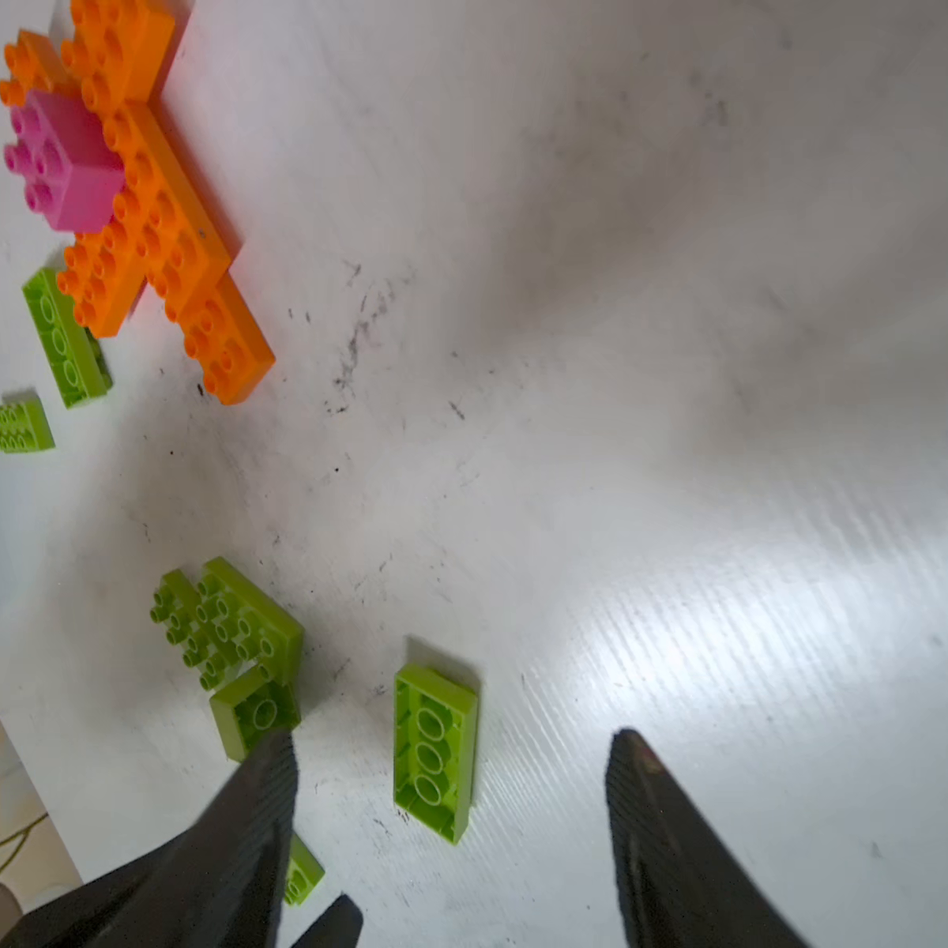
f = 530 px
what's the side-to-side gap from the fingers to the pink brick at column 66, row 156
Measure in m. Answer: 0.137 meters left
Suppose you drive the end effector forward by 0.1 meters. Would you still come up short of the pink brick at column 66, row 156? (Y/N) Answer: Y
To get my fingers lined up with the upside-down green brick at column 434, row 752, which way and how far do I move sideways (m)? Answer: 0.009 meters left
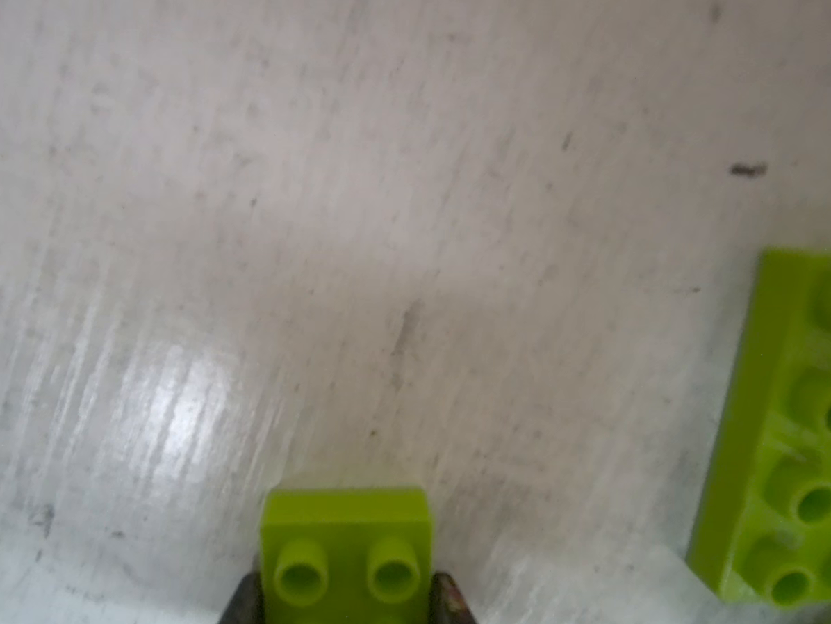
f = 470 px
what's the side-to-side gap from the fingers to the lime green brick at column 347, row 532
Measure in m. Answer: 0.001 meters left
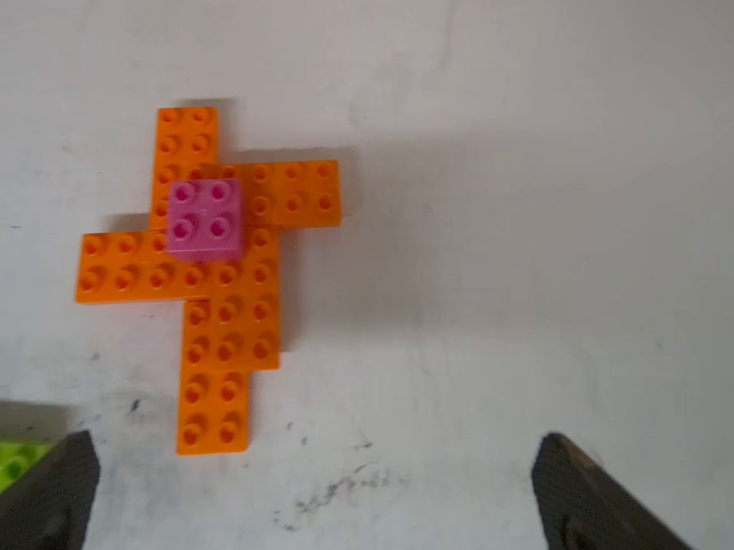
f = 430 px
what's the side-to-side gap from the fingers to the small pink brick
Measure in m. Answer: 0.053 meters left
